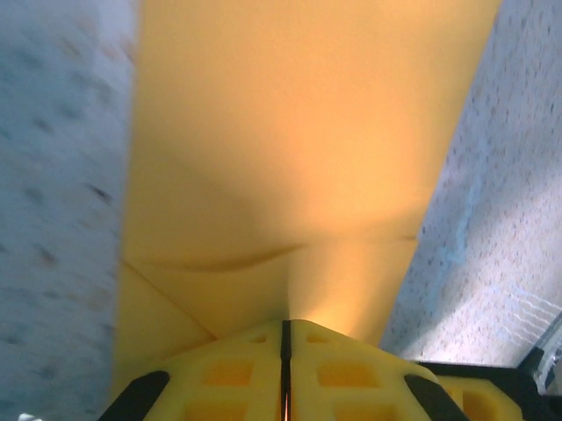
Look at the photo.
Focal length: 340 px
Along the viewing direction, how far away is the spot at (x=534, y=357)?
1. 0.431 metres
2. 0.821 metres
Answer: 1. 0.431 metres
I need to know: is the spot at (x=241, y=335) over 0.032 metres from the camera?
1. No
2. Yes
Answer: 2. Yes
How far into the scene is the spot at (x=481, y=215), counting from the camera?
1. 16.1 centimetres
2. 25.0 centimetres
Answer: 1. 16.1 centimetres
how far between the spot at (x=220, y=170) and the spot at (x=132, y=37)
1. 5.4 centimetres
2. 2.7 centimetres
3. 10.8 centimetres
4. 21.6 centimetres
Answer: 2. 2.7 centimetres
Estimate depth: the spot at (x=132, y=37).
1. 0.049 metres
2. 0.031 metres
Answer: 1. 0.049 metres
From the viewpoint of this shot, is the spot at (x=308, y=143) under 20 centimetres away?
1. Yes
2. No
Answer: 1. Yes
